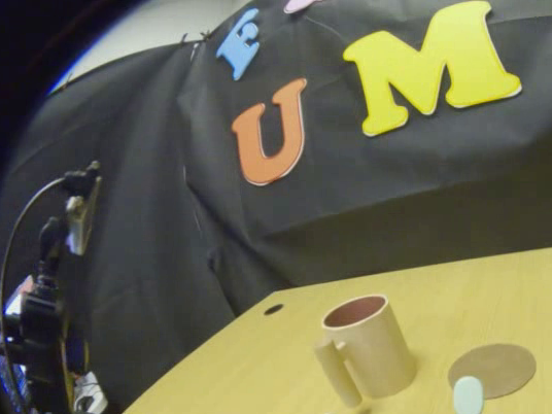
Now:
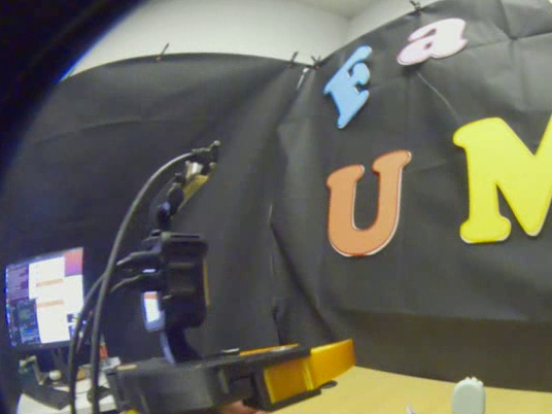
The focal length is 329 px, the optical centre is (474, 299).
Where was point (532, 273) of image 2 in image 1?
[435, 144]
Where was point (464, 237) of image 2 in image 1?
[367, 132]
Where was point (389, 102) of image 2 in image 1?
[280, 45]
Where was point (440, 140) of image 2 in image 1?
[331, 61]
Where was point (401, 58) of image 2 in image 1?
[287, 8]
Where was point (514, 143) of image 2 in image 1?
[399, 46]
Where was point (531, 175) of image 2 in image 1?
[419, 67]
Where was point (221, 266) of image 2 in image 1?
[152, 237]
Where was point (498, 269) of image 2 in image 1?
[403, 149]
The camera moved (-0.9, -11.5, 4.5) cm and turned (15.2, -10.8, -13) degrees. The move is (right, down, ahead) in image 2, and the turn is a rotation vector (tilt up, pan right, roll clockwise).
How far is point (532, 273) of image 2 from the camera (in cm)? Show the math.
Same point in image 1: (435, 144)
Lens distortion: too large to triangulate
Depth: about 59.2 cm
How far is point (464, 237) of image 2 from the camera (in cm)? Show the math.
Same point in image 1: (367, 132)
Lens distortion: too large to triangulate
Depth: about 66.5 cm
